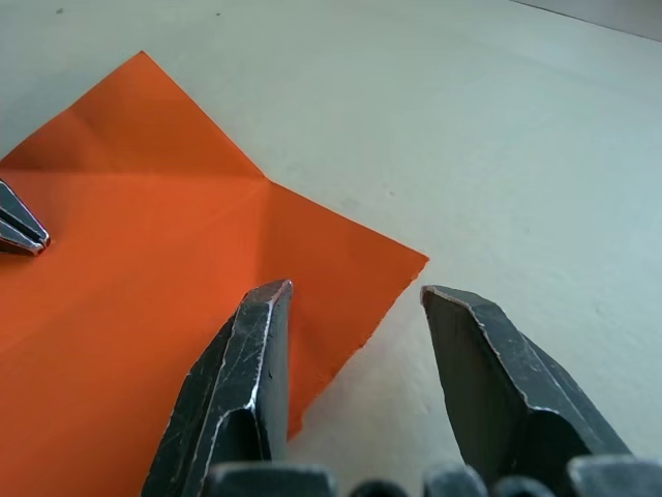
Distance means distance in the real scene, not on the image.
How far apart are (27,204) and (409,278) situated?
0.421 feet

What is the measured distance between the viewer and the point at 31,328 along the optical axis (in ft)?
0.363

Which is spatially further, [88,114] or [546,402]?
[88,114]

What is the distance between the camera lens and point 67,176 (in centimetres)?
14.2

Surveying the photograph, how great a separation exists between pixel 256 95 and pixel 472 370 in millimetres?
141

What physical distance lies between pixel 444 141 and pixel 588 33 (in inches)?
4.35

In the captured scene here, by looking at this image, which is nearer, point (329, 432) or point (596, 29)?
point (329, 432)

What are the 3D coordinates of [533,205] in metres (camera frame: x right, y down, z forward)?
(0.069, -0.013, 0.137)

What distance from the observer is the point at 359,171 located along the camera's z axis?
0.147 meters

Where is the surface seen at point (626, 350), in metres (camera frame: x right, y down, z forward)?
(0.080, 0.028, 0.108)

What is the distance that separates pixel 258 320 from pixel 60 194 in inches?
4.17

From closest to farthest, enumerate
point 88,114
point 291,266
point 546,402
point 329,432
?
point 546,402, point 329,432, point 291,266, point 88,114

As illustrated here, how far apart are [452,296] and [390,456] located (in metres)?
0.039

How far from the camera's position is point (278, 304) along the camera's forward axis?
0.083m

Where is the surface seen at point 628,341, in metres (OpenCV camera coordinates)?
(0.081, 0.026, 0.109)

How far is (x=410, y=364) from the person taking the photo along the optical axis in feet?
0.342

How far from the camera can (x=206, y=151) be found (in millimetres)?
149

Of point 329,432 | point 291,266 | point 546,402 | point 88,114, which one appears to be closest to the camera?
point 546,402

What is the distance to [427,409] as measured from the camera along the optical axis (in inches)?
3.84

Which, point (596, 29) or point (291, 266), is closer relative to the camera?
point (291, 266)

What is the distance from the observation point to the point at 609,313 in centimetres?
11.4

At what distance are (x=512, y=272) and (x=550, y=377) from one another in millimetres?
64

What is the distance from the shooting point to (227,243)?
12.6cm
